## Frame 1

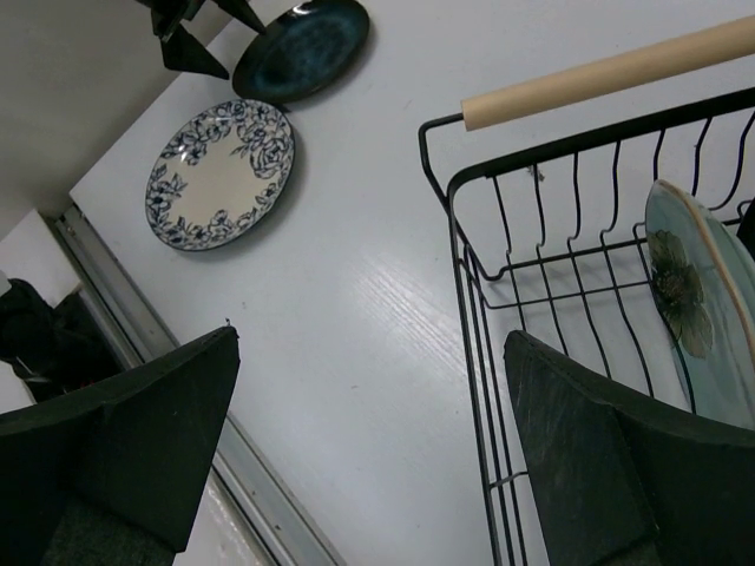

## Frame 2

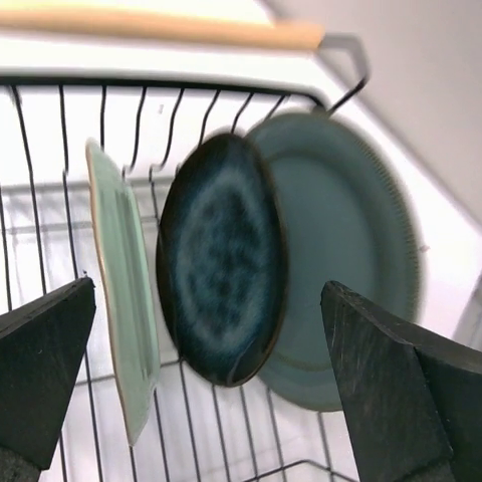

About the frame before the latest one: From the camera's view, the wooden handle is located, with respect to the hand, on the right.
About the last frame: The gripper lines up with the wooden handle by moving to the left.
